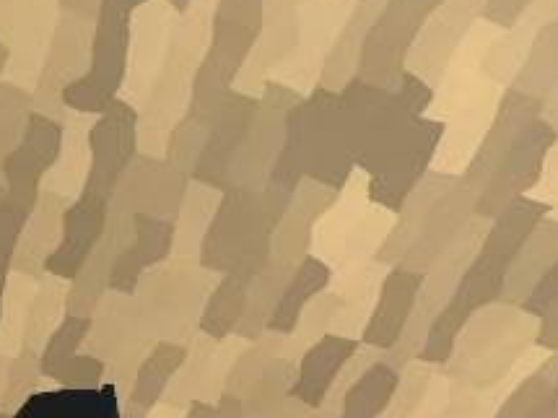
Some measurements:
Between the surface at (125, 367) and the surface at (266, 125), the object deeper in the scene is the surface at (125, 367).
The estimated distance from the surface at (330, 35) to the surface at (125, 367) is 265 millimeters.
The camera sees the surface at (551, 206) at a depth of 444 millimeters.
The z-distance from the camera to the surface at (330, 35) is 398 millimeters.
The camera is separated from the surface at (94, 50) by 412 millimeters.
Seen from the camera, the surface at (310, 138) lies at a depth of 431 millimeters.
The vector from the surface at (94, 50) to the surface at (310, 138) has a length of 123 millimeters.
